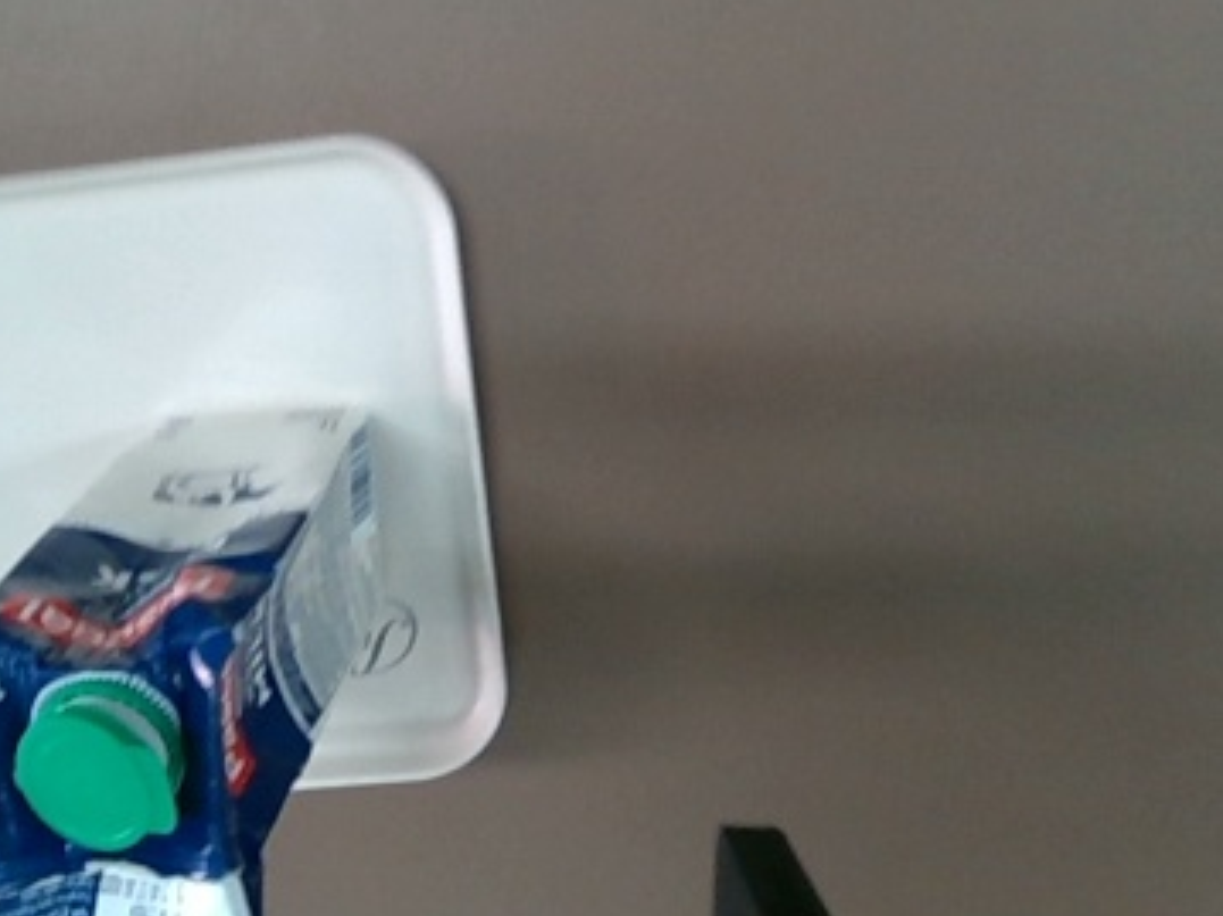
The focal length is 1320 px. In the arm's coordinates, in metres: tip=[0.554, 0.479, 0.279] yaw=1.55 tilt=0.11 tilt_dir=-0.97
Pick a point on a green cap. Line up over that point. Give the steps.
Green cap: pixel (97, 767)
Spot straight below the gripper: (458, 410)
Error right in the picture ≈ -0.060 m
Error up in the picture ≈ -0.031 m
Picture right, in the arm's axes = (cos(yaw), sin(yaw)) = (cos(1.55), sin(1.55)) = (0.021, 1.000)
Picture up, in the arm's axes = (-sin(yaw), cos(yaw)) = (-1.000, 0.021)
Move = error right × picture right + error up × picture up = -0.060 × (0.021, 1.000) + (-0.031) × (-1.000, 0.021) = (0.030, -0.061) m
Goal = tip + move = (0.554, 0.479) + (0.030, -0.061) = (0.584, 0.418) m
Length of the move = √(0.030² + (-0.061)²) = 0.068 m
Lined up before moving (within 0.02 m)? 0.068 ≥ 0.02, so no
